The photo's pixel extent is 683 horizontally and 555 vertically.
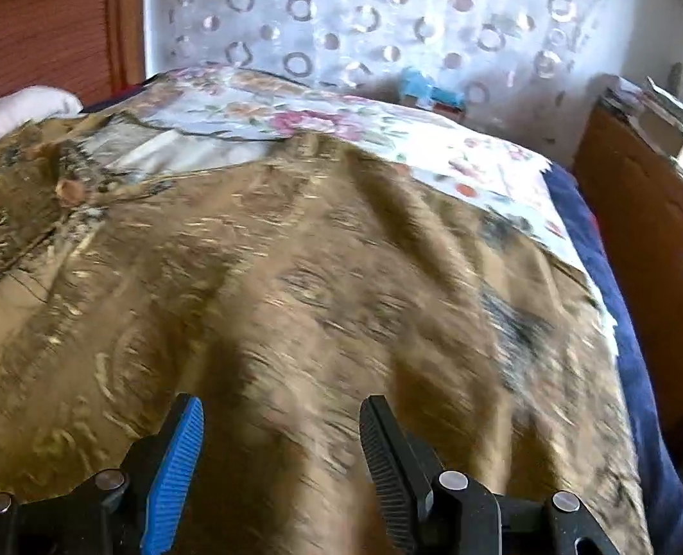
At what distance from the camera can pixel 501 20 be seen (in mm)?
1468

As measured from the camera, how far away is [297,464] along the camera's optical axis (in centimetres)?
11.9

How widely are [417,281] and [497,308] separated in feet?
0.145

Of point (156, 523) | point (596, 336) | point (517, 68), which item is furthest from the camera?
point (517, 68)

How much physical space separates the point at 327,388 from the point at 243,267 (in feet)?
0.261

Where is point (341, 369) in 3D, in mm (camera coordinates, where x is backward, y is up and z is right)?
(-156, -36, 0)

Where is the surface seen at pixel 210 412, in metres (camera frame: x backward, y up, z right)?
(-0.131, -0.048, -0.045)

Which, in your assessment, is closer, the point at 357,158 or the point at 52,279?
the point at 52,279

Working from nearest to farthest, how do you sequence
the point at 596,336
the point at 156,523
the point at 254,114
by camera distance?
the point at 156,523
the point at 596,336
the point at 254,114

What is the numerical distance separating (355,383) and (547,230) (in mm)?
218

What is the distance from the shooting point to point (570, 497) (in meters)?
0.066

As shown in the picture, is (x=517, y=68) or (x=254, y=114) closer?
(x=254, y=114)

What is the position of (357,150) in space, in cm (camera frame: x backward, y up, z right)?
(-30.5, 9.9, 1.4)

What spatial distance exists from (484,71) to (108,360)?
1.974m

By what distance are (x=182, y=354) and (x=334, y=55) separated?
1.900m

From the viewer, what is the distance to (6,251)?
0.177 metres

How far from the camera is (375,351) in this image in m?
0.167

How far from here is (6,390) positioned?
0.121 metres

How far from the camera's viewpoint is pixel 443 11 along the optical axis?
59.16 inches

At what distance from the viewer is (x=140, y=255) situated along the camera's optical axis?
0.630ft

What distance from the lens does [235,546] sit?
0.320 ft

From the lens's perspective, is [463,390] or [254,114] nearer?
[463,390]

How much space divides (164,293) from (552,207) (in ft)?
3.214
